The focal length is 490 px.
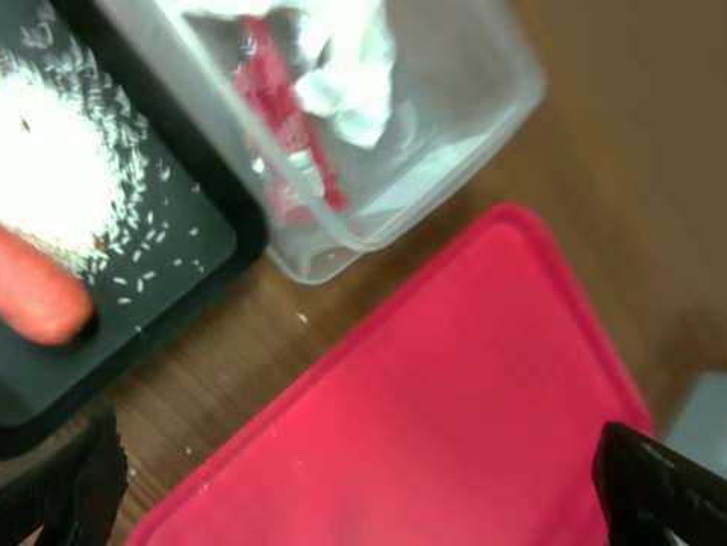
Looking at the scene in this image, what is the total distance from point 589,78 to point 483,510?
40.9 cm

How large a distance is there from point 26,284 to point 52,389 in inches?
2.51

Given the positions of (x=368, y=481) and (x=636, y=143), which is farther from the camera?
(x=636, y=143)

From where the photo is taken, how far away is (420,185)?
0.951 ft

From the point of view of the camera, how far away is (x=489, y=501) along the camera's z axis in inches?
15.25

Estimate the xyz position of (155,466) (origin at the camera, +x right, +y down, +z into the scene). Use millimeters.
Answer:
(-120, 112, 281)

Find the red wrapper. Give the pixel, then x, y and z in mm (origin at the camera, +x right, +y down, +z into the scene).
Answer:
(287,129), at (-49, -91, 313)

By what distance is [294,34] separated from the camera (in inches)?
12.37

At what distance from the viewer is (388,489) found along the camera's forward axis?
13.65 inches

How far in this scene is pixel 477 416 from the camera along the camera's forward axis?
0.39 meters

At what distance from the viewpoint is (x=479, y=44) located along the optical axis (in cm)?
32.1

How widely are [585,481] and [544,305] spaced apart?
163 mm

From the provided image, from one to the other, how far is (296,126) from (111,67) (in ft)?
0.36

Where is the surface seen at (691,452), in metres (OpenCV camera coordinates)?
(0.319, 0.174, 0.475)

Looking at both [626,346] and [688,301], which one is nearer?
[626,346]

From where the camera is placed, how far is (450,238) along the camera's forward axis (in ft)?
1.30

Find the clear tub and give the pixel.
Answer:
(482, 91)

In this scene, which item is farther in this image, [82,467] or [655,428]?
[655,428]

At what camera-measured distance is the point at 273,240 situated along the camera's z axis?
31.7 centimetres
